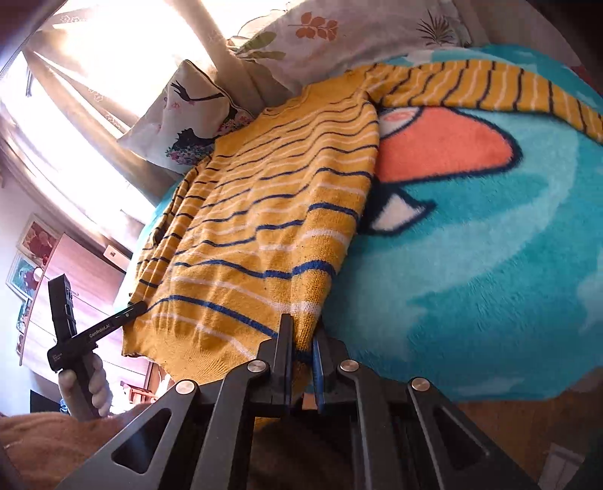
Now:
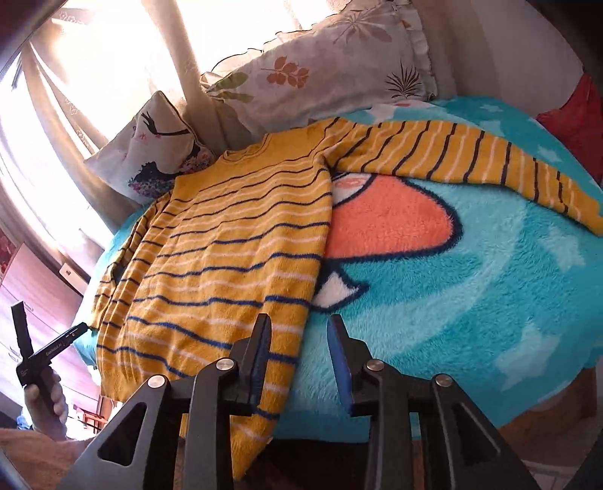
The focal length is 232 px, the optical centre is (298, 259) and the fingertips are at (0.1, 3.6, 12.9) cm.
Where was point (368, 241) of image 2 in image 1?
[427, 164]
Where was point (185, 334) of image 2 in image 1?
[231, 267]
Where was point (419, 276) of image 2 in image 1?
[488, 194]
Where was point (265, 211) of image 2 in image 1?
[311, 146]
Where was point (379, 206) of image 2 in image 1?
[433, 133]
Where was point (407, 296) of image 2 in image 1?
[478, 214]
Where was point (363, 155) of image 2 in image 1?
[407, 91]
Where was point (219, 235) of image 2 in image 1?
[265, 173]
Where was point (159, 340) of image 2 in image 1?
[201, 279]
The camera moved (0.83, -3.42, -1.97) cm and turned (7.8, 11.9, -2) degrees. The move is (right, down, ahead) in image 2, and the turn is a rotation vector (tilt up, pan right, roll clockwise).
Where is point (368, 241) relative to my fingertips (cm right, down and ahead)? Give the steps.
Match in image 1: (427, 164)
Lens distortion: too large to triangulate
Depth by eye ≈ 19.6 cm
Right of the camera ≈ 6.1 cm
Down from the camera ≈ -1.6 cm
From the fingertips = (right, down, depth) - fingertips = (6.1, -1.6, 19.6) - (0.1, 3.6, 12.9) = (6.0, -5.2, 6.7) cm
Would closing now pinch that exact spot? no
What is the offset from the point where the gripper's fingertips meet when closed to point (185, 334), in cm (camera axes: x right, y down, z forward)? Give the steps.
Match in image 1: (231, 267)
Lens distortion: too large to triangulate
Depth by eye ≈ 19.5 cm
Right of the camera ≈ -10.7 cm
Down from the camera ≈ 7.1 cm
From the fingertips = (right, down, depth) - fingertips = (-10.7, 7.1, 19.5) - (0.1, 3.6, 12.9) = (-10.8, 3.5, 6.6) cm
Would closing now pinch that exact spot? no
